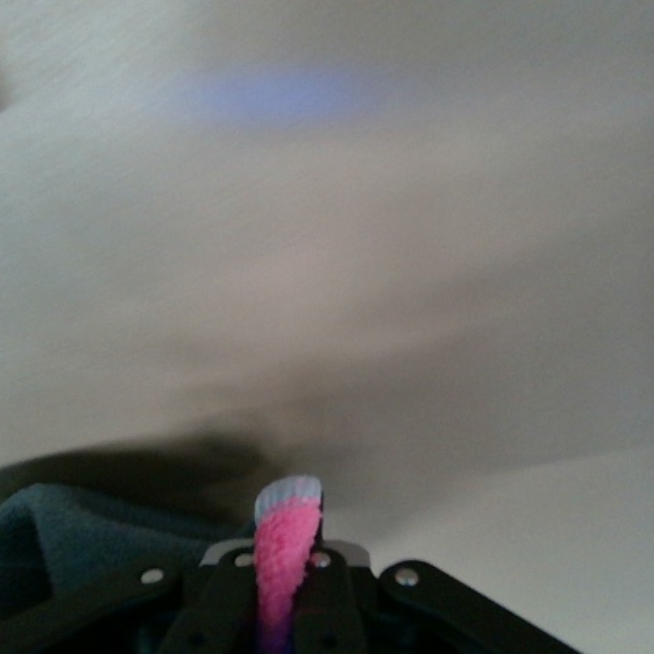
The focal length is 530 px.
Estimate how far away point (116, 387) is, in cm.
15.6
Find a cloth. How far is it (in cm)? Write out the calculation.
Position in the image: (286, 552)
Opposite edges: (254, 564), (308, 564)
Apparent size = 308 - 254 = 54 px
Physical size ≈ 1.2 cm
Depth = focal length × physical size / apparent size = 530 × 1.2 / 54 = 11.8 cm
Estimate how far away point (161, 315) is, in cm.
14.4
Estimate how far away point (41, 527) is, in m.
0.15
